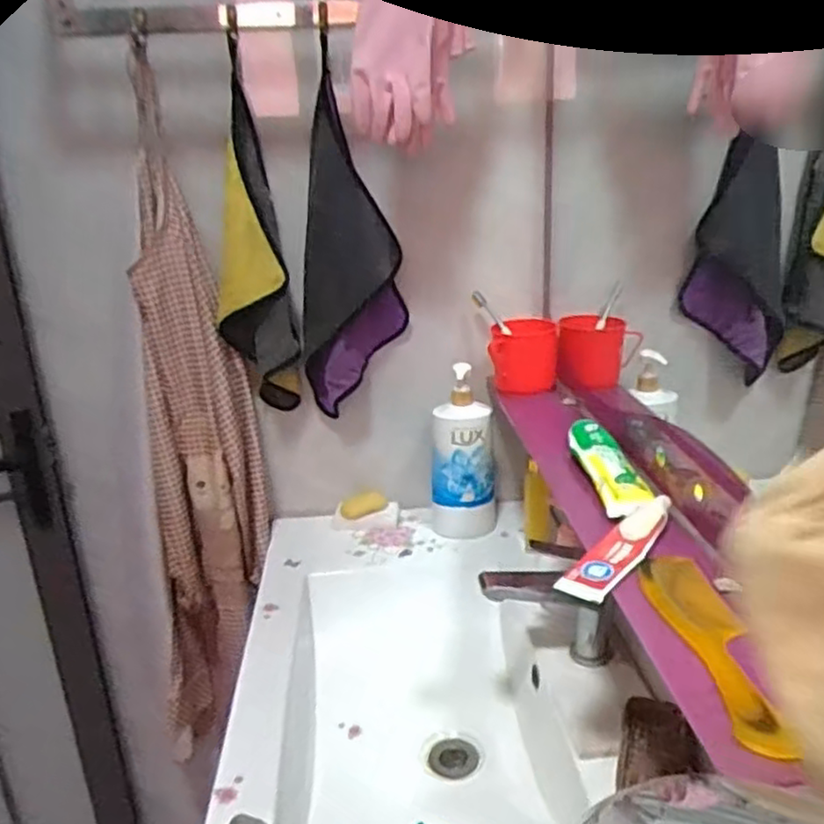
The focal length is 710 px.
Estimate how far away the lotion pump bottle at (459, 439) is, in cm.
109.7
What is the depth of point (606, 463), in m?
0.732
